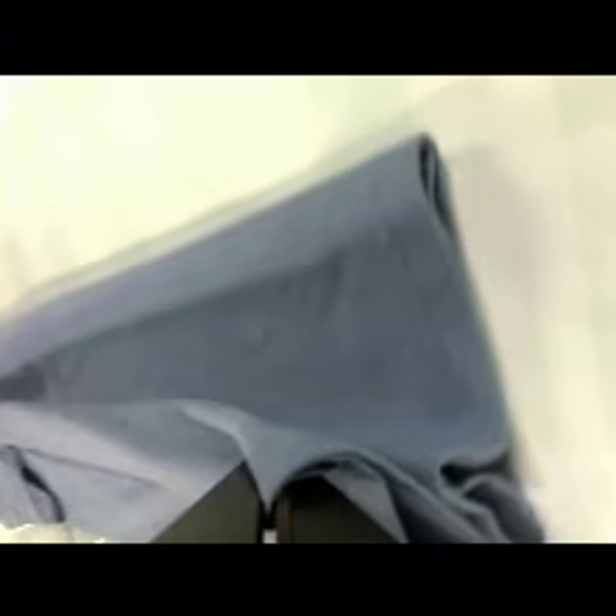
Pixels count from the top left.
Find out if point <542, 441> is farther than 100 mm from the camera
Yes or no?
Answer:
Yes
How far is point <547, 241> from me, looking through this camera in millimetres?
Answer:
168 mm
From this vantage point, how far off is point <90, 146> in millimetres?
Answer:
315 mm
whats closer to the camera point <433, 238> or point <257, 294>
Answer:
Point <433, 238>
Could you estimate how far point <497, 263> is from the camera in millimetres?
Answer:
181 mm
What's the length of the vector from point <257, 294> to point <90, 146> in millimetres?
Answer:
131 mm
Depth of point <252, 268> from the viewer in millimetres?
Answer:
251 mm
Estimate the real-world distance between point <433, 238> and point <497, 263>. [millimetres]
Answer:
22 mm
